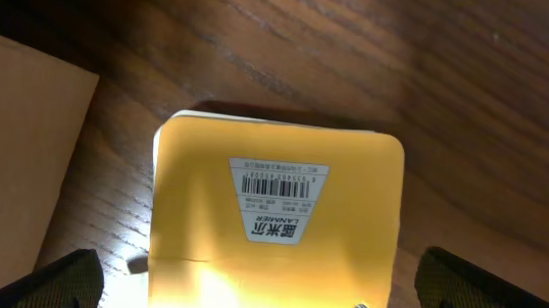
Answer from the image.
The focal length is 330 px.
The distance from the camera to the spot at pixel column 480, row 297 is 7 centimetres.
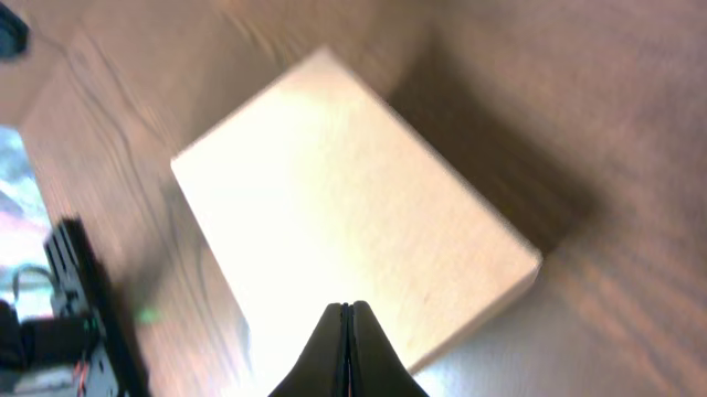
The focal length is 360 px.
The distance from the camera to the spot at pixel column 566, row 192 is 25 centimetres.
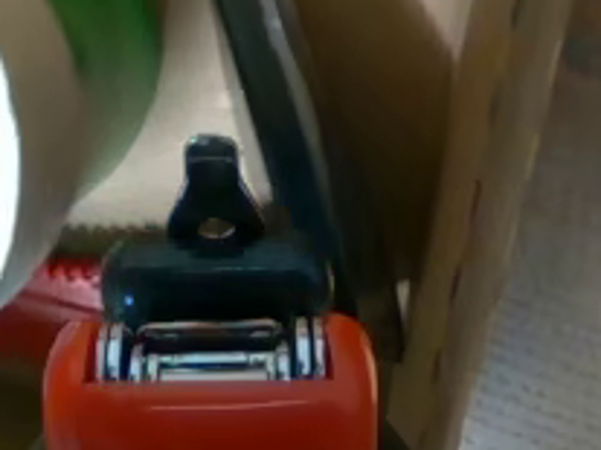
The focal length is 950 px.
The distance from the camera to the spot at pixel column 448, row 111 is 19 centimetres.
